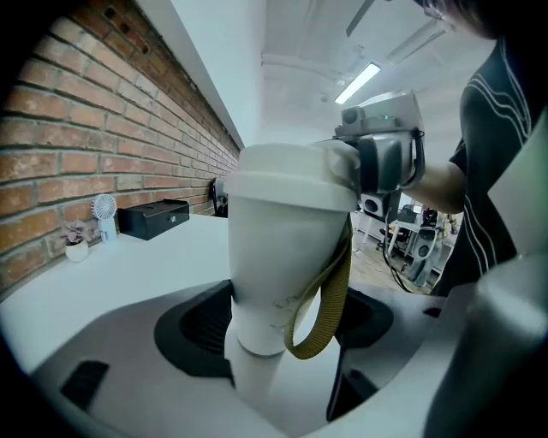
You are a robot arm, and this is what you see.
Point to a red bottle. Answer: not in the image
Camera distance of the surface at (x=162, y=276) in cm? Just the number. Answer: 18.7
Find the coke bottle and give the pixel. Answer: not in the image
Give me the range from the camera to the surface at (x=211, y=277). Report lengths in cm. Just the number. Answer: 22.3
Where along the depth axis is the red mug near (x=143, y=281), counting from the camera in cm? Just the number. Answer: not visible
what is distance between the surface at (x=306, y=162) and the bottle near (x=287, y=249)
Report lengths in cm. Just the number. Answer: 4.8
